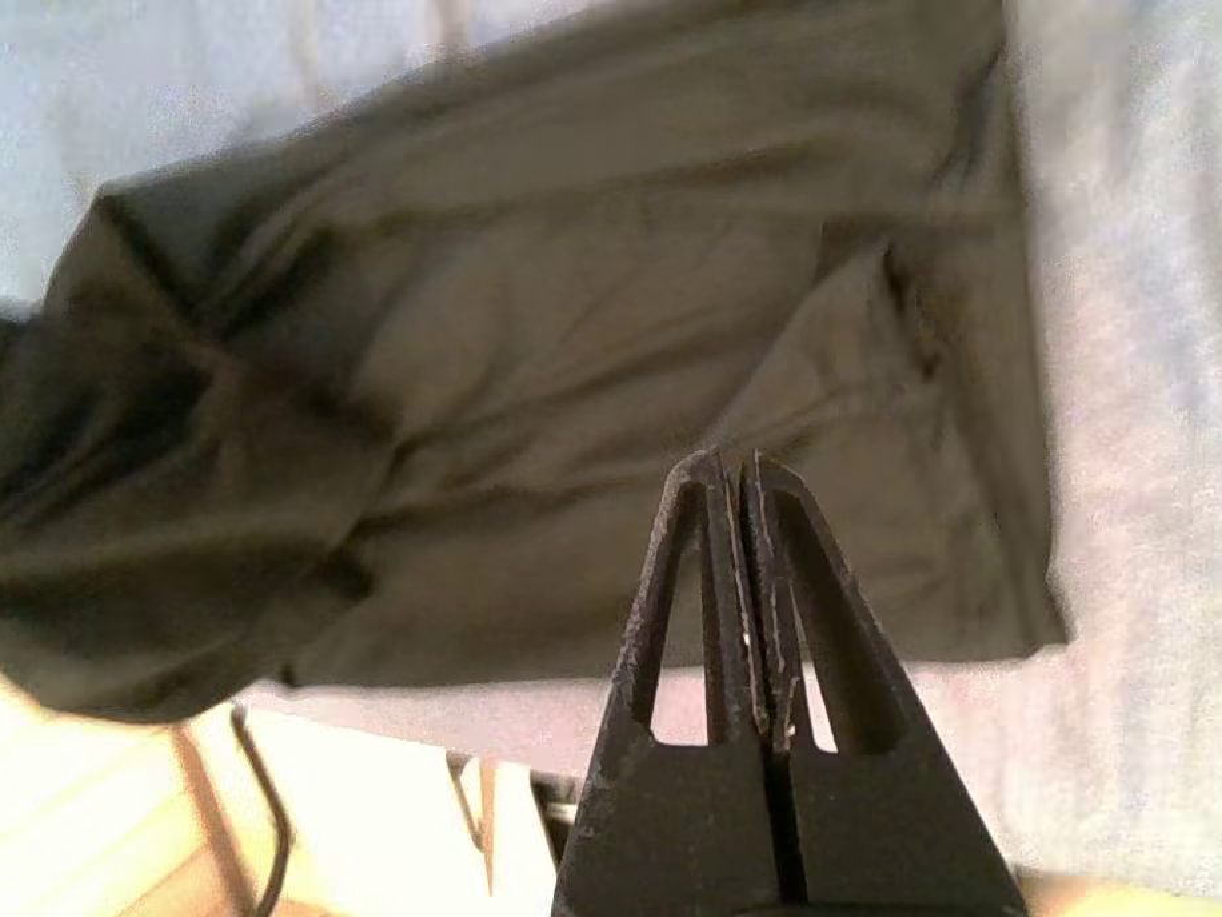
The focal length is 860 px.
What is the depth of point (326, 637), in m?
0.411
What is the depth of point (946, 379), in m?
0.250
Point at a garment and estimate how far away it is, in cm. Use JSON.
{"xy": [638, 248], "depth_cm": 28.4}
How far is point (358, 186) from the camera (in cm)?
29.9
